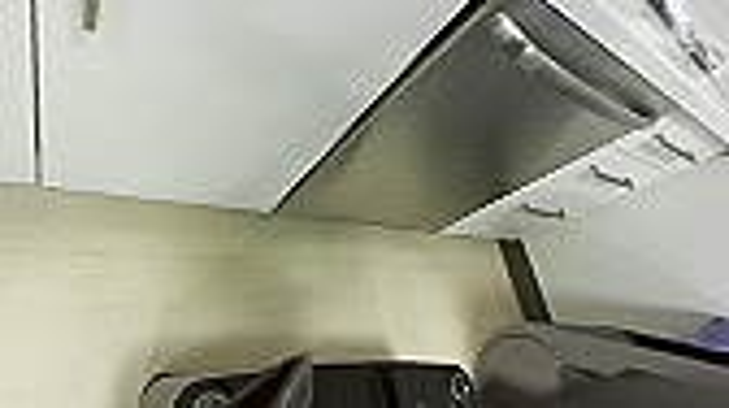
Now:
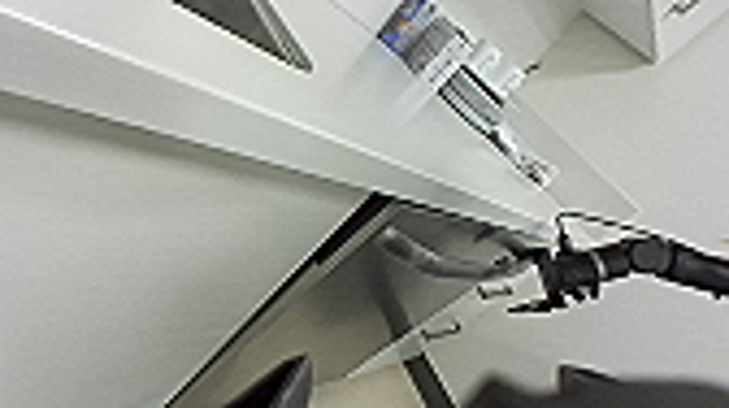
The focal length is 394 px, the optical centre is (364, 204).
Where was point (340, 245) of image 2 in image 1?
[452, 40]
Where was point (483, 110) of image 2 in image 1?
out of view
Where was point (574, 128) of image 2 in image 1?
out of view
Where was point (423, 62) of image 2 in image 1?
out of view
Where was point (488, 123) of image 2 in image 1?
out of view
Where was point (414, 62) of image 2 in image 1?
out of view
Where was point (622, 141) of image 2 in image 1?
out of view
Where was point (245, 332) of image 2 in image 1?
[363, 122]
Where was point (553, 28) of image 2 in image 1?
out of view
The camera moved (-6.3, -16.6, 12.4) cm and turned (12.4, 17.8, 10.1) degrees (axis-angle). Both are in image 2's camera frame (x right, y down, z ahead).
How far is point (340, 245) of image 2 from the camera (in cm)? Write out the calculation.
In image 1: (452, 40)
Lens distortion: small
Without the rotation = (452, 40) rotated by (-12.4, -17.8, -10.1) degrees = (306, 133)
Shift in y = 133 - 245 = -112 px
Pixels from centre = 133 - 204 = -71 px
Depth = (focal length * move down - pixels from centre * move ahead) / shift = (394 * (-16.6) - (-71) * 12.4) / (-112) = (-6540.4 - (-880.4)) / (-112) = -5660 / (-112) = 50.5 cm
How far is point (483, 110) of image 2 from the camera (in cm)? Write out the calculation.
In image 1: out of view, so can't triangulate
Estimated depth ≈ 110.7 cm
